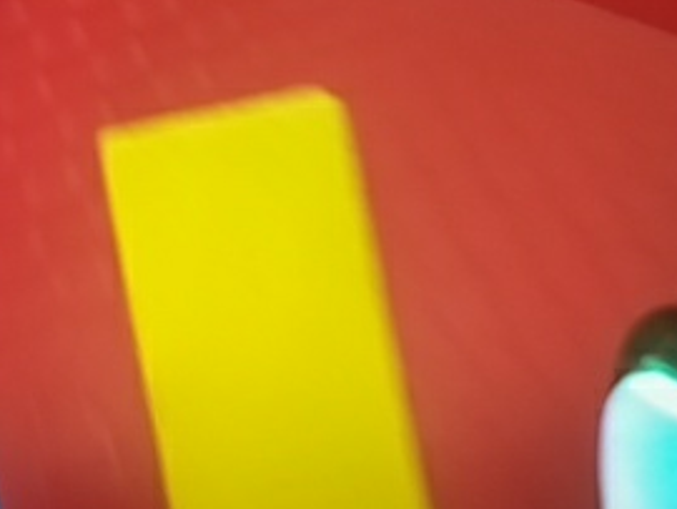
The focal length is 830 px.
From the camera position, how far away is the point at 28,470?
111mm

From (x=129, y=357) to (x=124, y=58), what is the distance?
0.047m

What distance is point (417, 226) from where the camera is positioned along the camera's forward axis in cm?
12.4

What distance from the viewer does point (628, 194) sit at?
128 mm

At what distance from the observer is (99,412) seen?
0.374 ft

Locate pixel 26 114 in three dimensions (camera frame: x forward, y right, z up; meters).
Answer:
(0.126, -0.049, 0.021)

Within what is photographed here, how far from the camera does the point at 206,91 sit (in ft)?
0.421

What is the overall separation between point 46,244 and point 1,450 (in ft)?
0.094

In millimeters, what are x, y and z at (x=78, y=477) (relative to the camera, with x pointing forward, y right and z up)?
(112, -34, -30)

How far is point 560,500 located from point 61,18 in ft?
0.343

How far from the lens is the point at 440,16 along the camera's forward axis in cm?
13.5

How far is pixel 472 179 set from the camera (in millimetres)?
127

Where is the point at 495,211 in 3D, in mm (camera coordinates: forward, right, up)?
(126, 24, 6)

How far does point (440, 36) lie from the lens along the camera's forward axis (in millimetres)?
134

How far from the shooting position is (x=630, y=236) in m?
0.126

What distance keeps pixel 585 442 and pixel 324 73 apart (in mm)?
66

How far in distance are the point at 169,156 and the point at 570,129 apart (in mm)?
63
